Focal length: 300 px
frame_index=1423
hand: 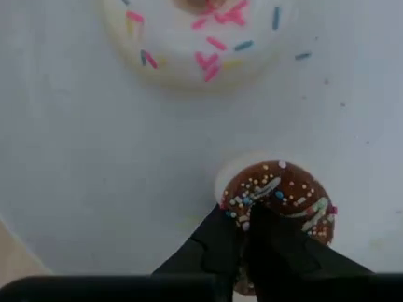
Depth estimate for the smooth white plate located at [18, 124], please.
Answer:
8.1 centimetres.
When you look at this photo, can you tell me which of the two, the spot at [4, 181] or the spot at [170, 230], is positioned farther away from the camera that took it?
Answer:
The spot at [170, 230].
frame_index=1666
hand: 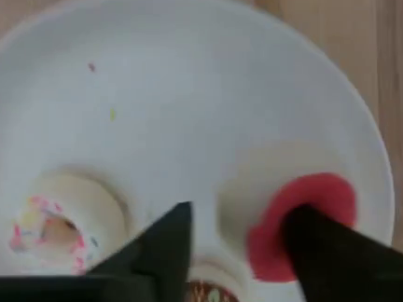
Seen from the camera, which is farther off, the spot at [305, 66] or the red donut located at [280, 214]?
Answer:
The spot at [305, 66].
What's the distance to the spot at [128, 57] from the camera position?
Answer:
12.4 centimetres.
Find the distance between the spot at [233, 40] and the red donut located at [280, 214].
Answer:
6.8 centimetres.
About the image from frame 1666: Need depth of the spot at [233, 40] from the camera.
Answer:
11.8 centimetres.
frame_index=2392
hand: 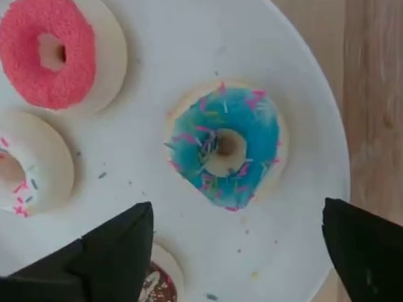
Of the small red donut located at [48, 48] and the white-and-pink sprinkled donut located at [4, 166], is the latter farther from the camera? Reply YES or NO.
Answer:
YES.
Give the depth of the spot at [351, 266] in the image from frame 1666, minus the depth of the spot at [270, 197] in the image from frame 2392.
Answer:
-6.7 centimetres.
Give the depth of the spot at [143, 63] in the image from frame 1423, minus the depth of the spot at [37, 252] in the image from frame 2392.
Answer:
-8.9 centimetres.
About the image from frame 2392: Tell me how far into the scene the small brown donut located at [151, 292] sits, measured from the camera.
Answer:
14.7 centimetres.
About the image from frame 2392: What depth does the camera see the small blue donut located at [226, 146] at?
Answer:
11.7 centimetres.
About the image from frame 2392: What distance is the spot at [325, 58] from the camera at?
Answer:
11.5 centimetres.
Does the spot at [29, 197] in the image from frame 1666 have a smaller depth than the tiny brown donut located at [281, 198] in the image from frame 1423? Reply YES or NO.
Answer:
NO.
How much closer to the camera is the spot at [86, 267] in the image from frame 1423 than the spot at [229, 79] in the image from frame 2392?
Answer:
2.7 centimetres.
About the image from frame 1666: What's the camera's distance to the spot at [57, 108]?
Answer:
13.3 centimetres.
